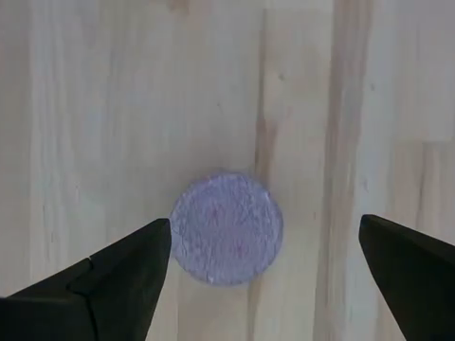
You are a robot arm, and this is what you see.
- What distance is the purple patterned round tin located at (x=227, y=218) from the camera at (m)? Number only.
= 0.160
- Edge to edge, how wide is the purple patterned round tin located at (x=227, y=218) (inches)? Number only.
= 2.3
